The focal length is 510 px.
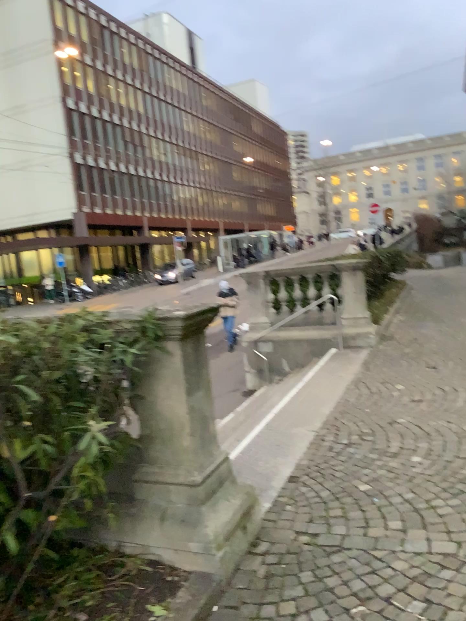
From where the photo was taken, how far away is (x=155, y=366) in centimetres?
286

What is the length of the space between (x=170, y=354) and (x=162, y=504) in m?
0.83

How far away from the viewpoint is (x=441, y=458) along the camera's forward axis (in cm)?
394

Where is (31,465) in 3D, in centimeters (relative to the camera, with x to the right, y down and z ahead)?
(-100, 81, 256)

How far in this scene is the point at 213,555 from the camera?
2791 mm

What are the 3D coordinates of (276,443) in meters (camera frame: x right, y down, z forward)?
(0.39, 1.22, 4.48)

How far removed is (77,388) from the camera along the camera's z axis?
8.71 ft

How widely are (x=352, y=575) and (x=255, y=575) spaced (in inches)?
19.9

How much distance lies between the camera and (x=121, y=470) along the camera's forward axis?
2836mm

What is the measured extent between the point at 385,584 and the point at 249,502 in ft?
3.23

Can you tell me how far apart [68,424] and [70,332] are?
0.51 metres

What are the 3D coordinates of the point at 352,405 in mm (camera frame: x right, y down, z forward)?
(1163, 983, 4977)

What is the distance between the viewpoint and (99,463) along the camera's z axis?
103 inches

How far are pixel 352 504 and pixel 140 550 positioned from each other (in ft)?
4.58

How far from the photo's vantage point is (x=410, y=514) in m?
3.17

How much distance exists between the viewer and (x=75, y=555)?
2.77 m

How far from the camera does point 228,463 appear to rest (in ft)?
11.0
